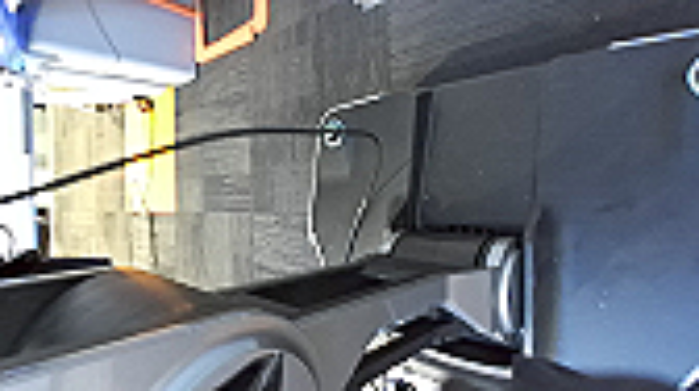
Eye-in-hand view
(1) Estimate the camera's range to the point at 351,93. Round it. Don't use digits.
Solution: one hundred four centimetres
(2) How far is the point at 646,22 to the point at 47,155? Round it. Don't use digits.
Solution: four hundred eleven centimetres
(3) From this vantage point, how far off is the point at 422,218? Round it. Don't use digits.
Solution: sixty-three centimetres
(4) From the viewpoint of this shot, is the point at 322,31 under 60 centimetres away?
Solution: nope
